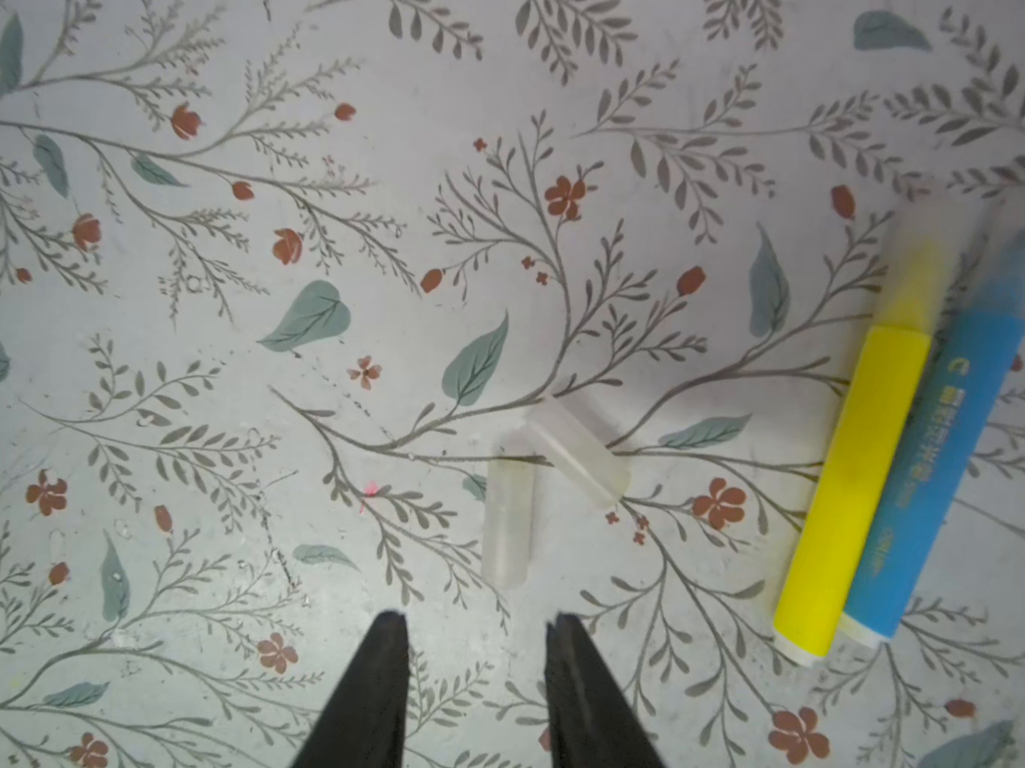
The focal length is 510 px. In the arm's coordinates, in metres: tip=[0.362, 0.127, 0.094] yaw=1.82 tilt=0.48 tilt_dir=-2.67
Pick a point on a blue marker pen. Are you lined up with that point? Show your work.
Blue marker pen: at (952, 406)
Where the gripper would land: (505, 514)
Offset right in the image ≈ 0.131 m
Offset up in the image ≈ 0.039 m
Image right, in the arm's axes = (cos(yaw), sin(yaw)) = (cos(1.82), sin(1.82)) = (-0.247, 0.969)
Image up, in the arm's axes = (-sin(yaw), cos(yaw)) = (-0.969, -0.247)
Move = offset right × image right + offset up × image up = 0.131 × (-0.247, 0.969) + 0.039 × (-0.969, -0.247) = (-0.070, 0.117) m
Target = tip + move = (0.362, 0.127) + (-0.070, 0.117) = (0.292, 0.244) m
Length of the move = √((-0.070)² + 0.117²) = 0.136 m
Lined up (within 0.02 m)? 0.136 ≥ 0.02, so no
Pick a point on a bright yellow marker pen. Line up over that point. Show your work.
Bright yellow marker pen: at (932, 226)
Where the gripper would land: (505, 514)
Offset right in the image ≈ 0.130 m
Offset up in the image ≈ 0.089 m
Image right, in the arm's axes = (cos(yaw), sin(yaw)) = (cos(1.82), sin(1.82)) = (-0.247, 0.969)
Image up, in the arm's axes = (-sin(yaw), cos(yaw)) = (-0.969, -0.247)
Move = offset right × image right + offset up × image up = 0.130 × (-0.247, 0.969) + 0.089 × (-0.969, -0.247) = (-0.118, 0.104) m
Target = tip + move = (0.362, 0.127) + (-0.118, 0.104) = (0.244, 0.231) m
Length of the move = √((-0.118)² + 0.104²) = 0.157 m
Already lined up (within 0.02 m)? 0.157 ≥ 0.02, so no
